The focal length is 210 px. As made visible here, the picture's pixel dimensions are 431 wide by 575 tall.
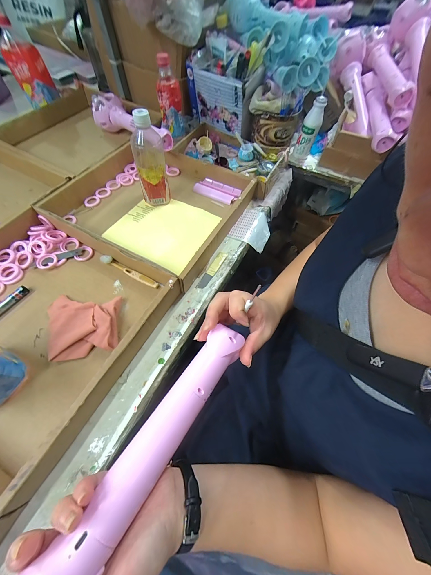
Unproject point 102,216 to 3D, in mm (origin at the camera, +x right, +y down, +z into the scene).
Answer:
(-271, -169, 512)

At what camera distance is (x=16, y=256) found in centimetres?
43.7

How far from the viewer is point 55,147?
62.9 centimetres

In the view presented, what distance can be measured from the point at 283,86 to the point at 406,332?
0.668 m

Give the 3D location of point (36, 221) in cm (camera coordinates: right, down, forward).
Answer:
(-39.0, -14.4, 46.5)

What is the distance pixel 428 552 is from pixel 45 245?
62.3 cm

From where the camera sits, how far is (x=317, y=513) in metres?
0.225

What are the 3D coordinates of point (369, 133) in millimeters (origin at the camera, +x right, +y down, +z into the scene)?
(410, -410, 569)

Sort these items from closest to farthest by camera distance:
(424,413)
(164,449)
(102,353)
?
1. (424,413)
2. (164,449)
3. (102,353)

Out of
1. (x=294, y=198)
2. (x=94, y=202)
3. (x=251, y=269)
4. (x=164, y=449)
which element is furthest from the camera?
(x=251, y=269)

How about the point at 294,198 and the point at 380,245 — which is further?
the point at 294,198

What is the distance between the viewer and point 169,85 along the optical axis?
0.530 metres

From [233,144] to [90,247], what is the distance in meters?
0.547

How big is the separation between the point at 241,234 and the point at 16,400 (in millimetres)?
504

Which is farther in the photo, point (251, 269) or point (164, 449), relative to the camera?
point (251, 269)

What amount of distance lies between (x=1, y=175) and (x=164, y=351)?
2.186ft

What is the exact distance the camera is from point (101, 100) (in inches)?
24.77

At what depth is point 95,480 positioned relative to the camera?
0.564 ft

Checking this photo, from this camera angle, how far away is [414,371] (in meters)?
0.149

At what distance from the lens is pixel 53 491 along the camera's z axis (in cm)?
27.4

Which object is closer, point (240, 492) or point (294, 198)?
point (240, 492)

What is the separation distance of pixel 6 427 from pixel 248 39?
966 millimetres

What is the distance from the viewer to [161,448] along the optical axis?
0.184 meters
